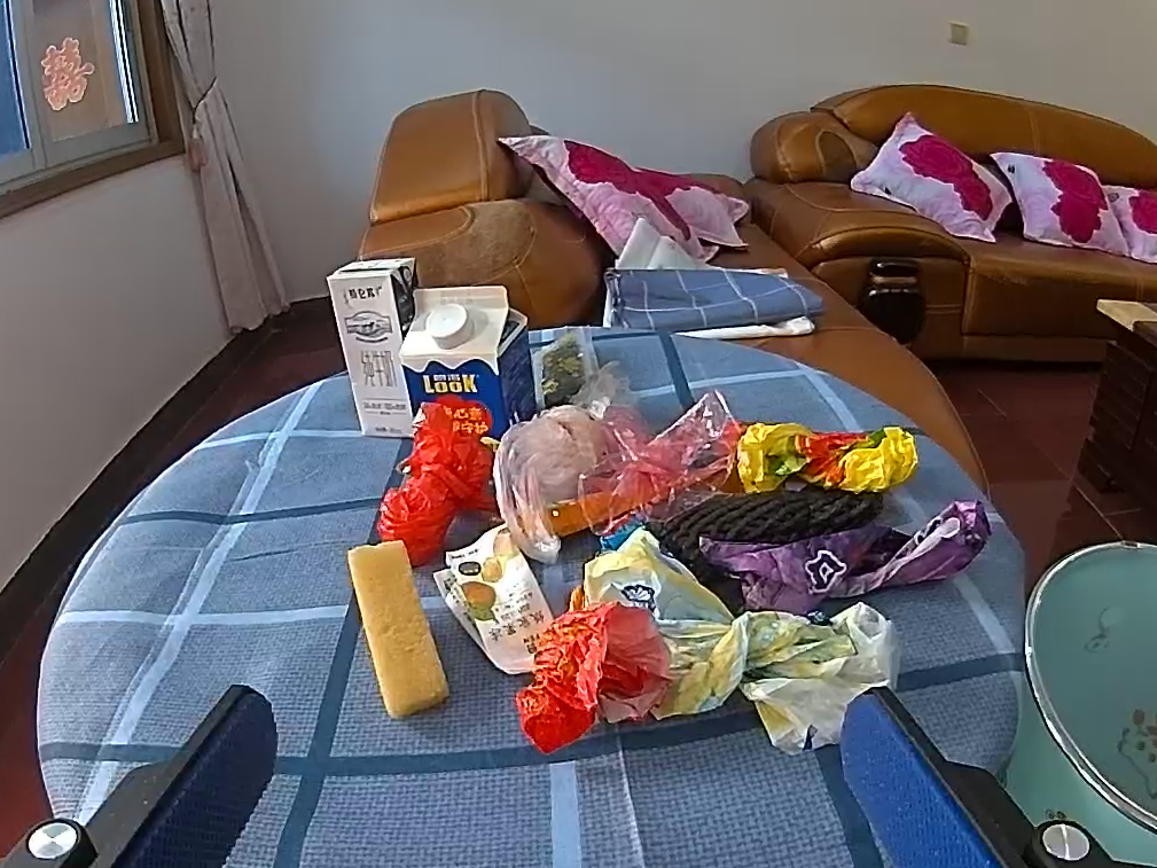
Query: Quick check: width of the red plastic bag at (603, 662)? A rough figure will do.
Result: 6cm
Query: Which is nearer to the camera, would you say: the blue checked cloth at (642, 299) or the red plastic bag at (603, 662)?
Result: the red plastic bag
